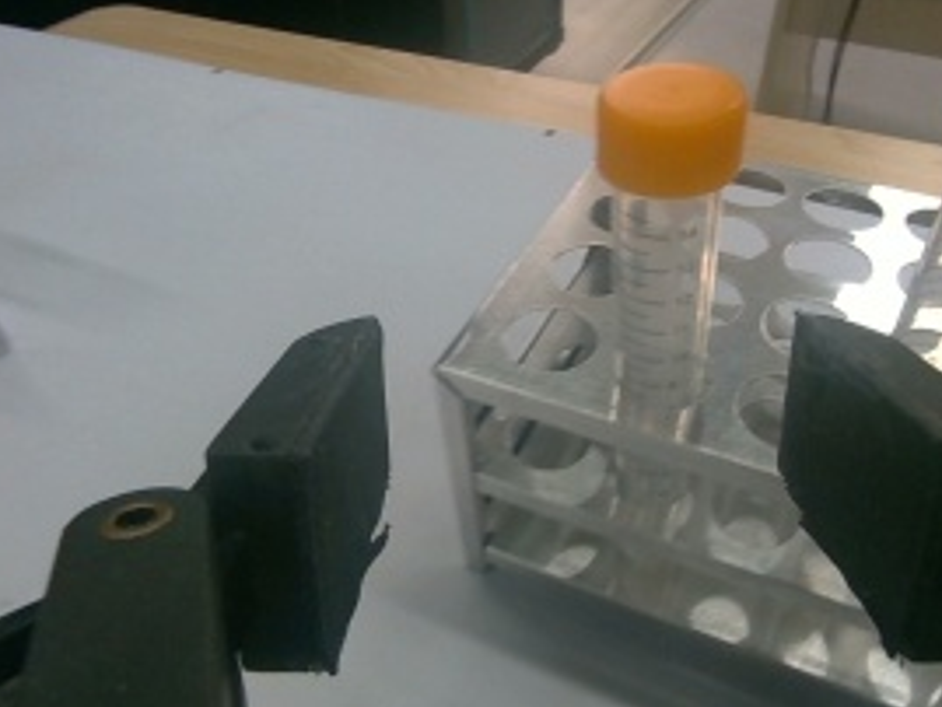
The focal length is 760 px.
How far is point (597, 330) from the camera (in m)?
0.150
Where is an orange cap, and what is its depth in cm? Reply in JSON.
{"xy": [674, 106], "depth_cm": 10.1}
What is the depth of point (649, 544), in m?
0.153
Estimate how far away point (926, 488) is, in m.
0.072
